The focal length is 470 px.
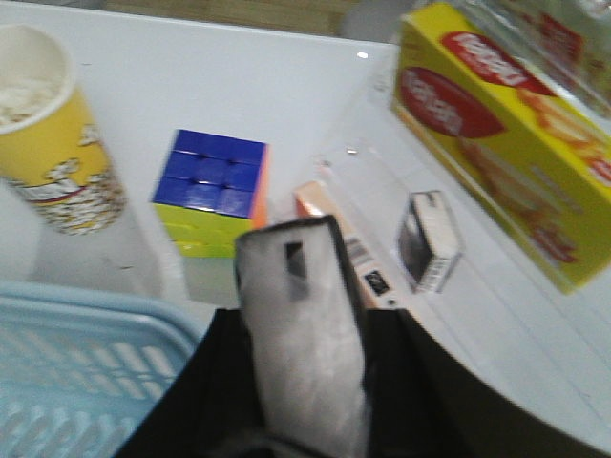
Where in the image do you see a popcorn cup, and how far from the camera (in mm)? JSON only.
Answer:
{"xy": [48, 134], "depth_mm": 358}

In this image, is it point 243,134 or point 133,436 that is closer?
point 133,436

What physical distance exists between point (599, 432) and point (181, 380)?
45.8 centimetres

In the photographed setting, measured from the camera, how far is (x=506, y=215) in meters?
0.333

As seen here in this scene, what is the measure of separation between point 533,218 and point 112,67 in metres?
0.552

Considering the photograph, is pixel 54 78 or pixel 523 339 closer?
pixel 54 78

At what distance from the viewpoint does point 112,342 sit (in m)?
0.283

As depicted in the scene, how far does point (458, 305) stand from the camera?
1.545ft

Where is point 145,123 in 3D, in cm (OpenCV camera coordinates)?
(-19.3, -11.6, 58.1)

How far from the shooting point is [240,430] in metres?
0.082

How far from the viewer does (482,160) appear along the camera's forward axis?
329 mm

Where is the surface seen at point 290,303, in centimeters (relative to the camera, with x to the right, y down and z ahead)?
(-0.2, 1.8, 9.9)

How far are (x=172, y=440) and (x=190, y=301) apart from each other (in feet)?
1.302

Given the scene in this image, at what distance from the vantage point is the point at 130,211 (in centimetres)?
51.2

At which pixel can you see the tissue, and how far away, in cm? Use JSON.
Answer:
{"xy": [298, 277], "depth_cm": 10.1}

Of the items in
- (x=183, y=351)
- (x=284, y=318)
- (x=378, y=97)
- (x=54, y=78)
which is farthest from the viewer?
(x=378, y=97)

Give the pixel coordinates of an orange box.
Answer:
(346,233)

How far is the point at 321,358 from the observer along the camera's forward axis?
0.305ft

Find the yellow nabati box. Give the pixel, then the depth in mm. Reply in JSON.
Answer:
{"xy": [506, 125], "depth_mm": 296}

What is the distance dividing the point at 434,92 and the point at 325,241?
27.2cm

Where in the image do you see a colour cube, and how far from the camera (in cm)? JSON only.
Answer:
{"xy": [215, 191], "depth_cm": 41.6}

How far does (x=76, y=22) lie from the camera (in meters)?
0.672
